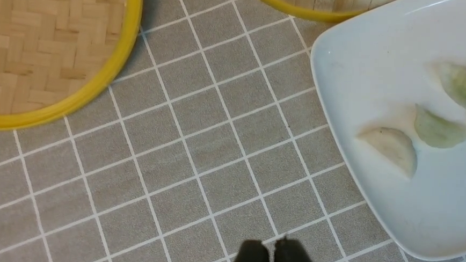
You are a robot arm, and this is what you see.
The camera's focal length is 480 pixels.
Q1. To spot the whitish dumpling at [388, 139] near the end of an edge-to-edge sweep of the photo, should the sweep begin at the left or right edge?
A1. left

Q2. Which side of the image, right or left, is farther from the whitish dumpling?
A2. left

